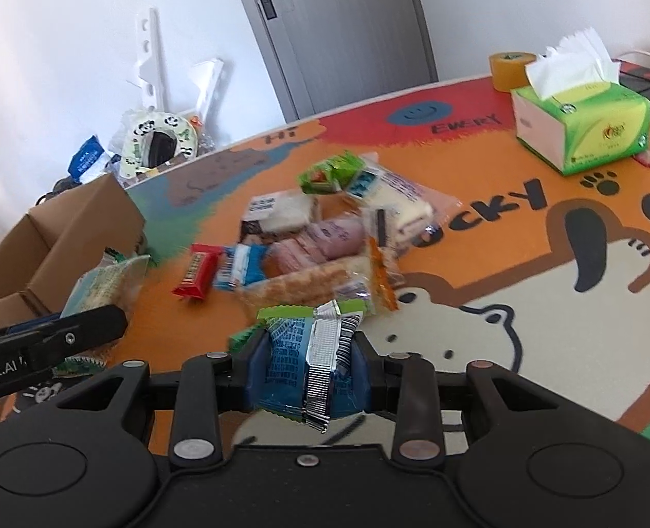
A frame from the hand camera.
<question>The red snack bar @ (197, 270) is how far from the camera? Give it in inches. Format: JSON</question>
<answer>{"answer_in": 12.5}</answer>
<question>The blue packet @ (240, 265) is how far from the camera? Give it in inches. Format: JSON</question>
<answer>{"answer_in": 11.4}</answer>
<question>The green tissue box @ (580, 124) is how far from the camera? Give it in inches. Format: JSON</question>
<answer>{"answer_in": 10.3}</answer>
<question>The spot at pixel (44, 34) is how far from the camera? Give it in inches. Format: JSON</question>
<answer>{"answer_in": 54.5}</answer>
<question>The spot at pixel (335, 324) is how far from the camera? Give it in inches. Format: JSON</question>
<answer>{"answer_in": 5.2}</answer>
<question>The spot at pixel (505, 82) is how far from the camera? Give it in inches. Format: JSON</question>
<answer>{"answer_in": 19.0}</answer>
